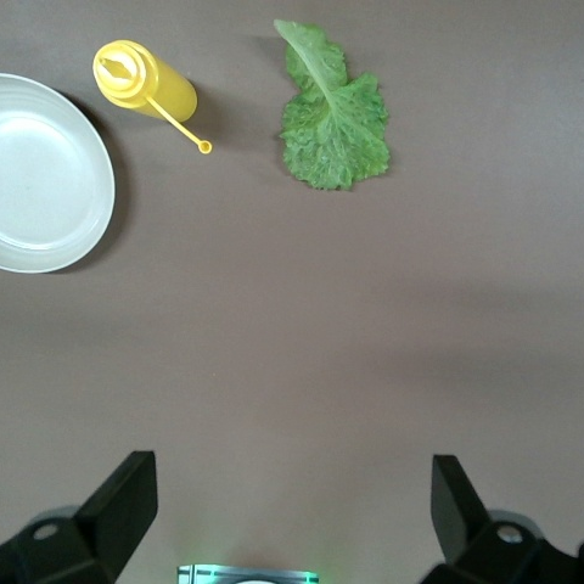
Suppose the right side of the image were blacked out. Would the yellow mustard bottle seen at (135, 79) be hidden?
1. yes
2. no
2
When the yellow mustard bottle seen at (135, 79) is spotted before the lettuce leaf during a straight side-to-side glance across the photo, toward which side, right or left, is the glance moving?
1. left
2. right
2
